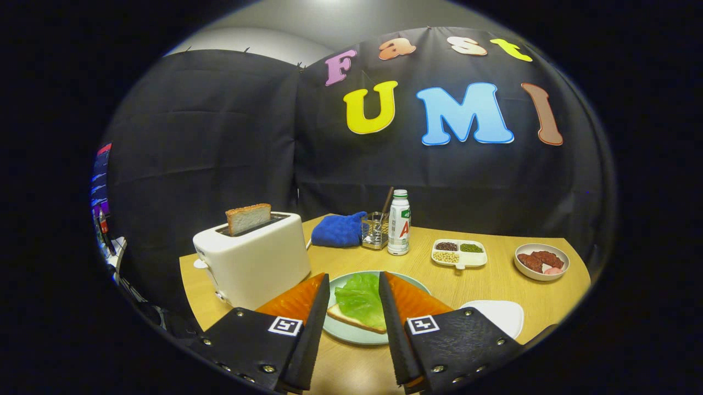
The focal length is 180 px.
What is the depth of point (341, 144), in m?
0.90
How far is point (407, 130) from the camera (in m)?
0.67
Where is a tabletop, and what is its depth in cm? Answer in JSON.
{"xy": [483, 282], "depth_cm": 29.1}
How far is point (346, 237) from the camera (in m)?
0.55
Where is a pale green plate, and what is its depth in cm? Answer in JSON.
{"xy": [351, 332], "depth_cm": 19.4}
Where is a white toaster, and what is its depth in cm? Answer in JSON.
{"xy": [256, 263], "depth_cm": 23.8}
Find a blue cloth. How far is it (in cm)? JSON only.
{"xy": [339, 229], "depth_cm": 57.3}
